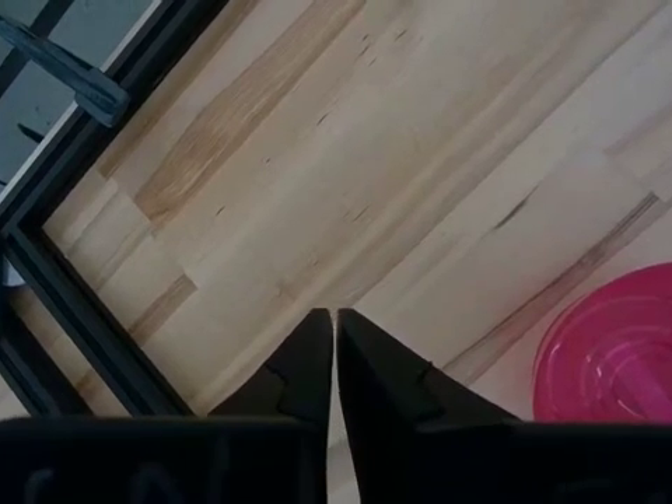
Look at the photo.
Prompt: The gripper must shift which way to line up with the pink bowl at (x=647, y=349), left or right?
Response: right

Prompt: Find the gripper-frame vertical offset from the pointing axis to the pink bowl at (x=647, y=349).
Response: 2.3 in down

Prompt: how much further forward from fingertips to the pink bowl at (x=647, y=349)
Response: 3.5 in

